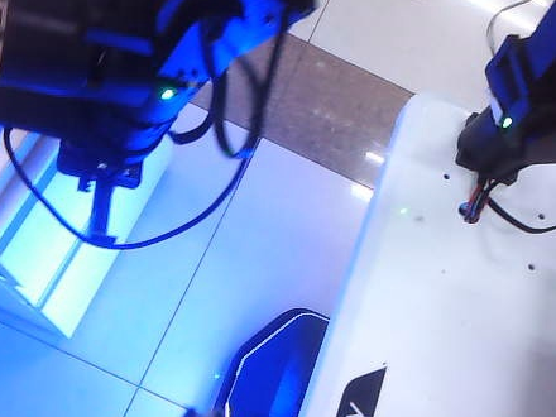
For my depth test, please say which of the surface at (286,206) and the surface at (226,22) is the farther object.
=> The surface at (286,206)
I want the one farther from the camera, the surface at (188,267) or the surface at (531,345).
=> The surface at (188,267)
Is the separation between the surface at (206,312) and the camera under 20 inches? Write 1 for yes and 0 for no.
=> 0
For this image, is the surface at (100,375) less than 60 inches away from the camera? Write 1 for yes and 0 for no.
=> 1
Find the real distance, not the image one, between the surface at (226,22) and the surface at (286,206).
=> 40.7 inches
What distance is there between the surface at (531,345) and the surface at (78,147)?
=> 15.3 inches
